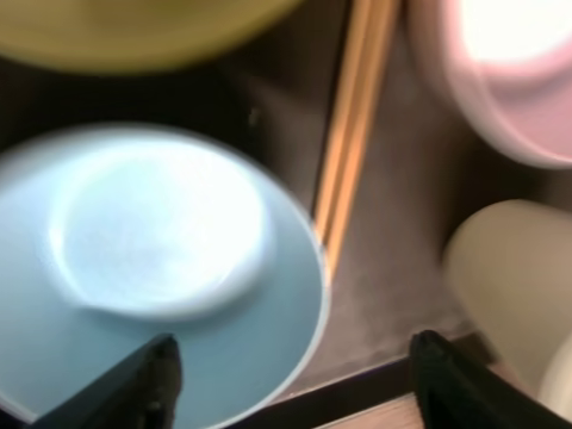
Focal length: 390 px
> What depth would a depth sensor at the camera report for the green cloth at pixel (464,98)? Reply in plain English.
This image doesn't seem to have a green cloth in it.
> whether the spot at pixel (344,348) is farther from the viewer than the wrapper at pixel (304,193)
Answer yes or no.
This photo doesn't show any wrapper.
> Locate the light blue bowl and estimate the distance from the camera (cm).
(123,262), 16.8 cm
